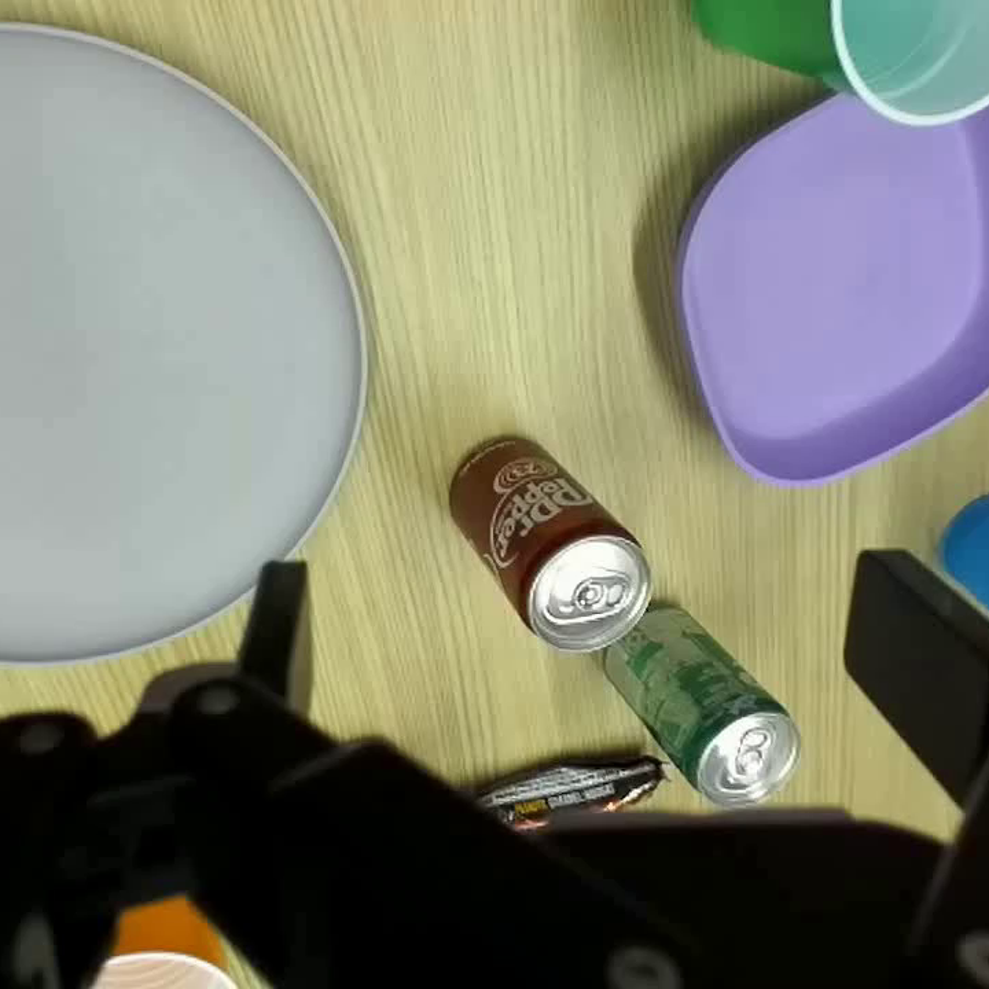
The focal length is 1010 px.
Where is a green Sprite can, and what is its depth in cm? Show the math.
Position in the image: (721, 725)
Edges: (662, 748), (742, 669)
Size in the image = √((742 − 662)² + (748 − 669)²) = 112 px
Real size ≈ 5.3 cm
Depth = focal length × real size ÷ size in the image = 1010 × 5.3 ÷ 112 = 47.8 cm
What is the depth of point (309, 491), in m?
0.460
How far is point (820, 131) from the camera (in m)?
0.452
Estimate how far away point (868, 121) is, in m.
0.455
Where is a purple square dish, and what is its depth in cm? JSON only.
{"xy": [861, 252], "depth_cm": 48.5}
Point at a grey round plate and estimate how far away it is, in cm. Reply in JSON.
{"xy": [7, 327], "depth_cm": 40.7}
